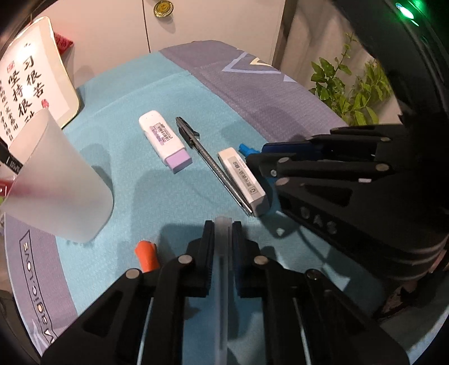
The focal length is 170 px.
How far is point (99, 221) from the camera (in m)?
0.112
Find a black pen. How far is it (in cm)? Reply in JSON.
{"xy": [209, 158], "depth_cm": 14.9}
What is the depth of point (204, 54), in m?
0.276
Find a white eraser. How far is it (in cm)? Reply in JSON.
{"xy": [242, 179], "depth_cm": 13.6}
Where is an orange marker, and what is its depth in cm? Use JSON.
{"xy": [146, 254], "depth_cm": 10.4}
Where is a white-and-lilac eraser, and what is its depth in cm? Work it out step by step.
Position in the image: (165, 140)
Edge pixels: (153, 148), (175, 133)
Apparent size = √((175 − 153)² + (148 − 133)²) = 27 px
Actual size ≈ 2.4 cm
Distance from the camera = focal length × actual size ÷ apparent size = 170 × 2.4 ÷ 27 = 15.1 cm
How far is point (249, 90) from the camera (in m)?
0.214
